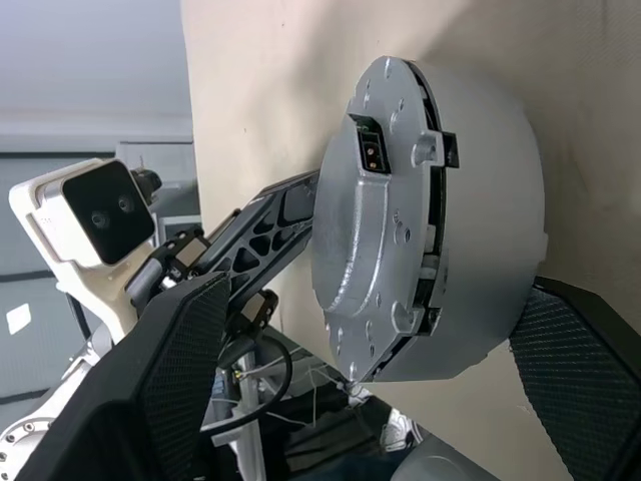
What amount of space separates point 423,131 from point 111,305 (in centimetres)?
15.1

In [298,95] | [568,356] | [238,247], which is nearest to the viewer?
[568,356]

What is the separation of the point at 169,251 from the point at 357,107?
0.100 m

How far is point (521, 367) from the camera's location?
8.4 centimetres

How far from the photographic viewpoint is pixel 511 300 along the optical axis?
81mm

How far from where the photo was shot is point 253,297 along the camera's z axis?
0.172 metres

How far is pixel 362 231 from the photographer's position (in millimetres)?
92

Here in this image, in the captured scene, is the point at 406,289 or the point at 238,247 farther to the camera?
the point at 238,247

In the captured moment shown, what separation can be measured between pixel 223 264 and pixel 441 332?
3.89 inches

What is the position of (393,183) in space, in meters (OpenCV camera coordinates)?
(0.017, -0.013, 0.088)

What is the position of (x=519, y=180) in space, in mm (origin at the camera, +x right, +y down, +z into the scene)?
(39, -12, 77)

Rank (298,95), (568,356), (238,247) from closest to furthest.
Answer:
1. (568,356)
2. (238,247)
3. (298,95)

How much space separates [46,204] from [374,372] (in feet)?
0.472

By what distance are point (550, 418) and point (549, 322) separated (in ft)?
0.062

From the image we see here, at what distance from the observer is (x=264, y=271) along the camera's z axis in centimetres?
16.2

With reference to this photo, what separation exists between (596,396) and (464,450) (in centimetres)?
7.8

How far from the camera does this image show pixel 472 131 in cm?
7.7

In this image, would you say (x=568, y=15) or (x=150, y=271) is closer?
(x=568, y=15)

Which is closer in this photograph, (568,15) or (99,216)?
(568,15)

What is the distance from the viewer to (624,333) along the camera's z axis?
6.6 cm

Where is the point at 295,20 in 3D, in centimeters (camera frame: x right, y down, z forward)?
(-1.2, -13.0, 23.3)

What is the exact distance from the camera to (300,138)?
0.245 meters

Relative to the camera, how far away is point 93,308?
172mm
